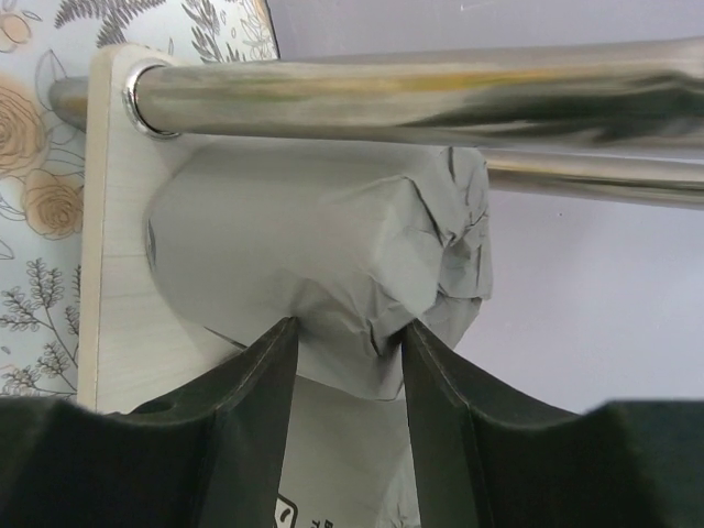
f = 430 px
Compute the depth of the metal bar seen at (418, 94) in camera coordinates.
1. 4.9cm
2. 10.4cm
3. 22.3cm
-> 2
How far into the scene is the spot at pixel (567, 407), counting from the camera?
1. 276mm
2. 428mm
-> 2
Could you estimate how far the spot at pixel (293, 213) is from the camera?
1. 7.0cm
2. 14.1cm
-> 2
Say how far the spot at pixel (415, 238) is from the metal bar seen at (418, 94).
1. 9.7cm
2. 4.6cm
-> 2
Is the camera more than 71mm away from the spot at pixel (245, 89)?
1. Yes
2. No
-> 1
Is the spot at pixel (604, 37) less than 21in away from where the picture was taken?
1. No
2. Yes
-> 2
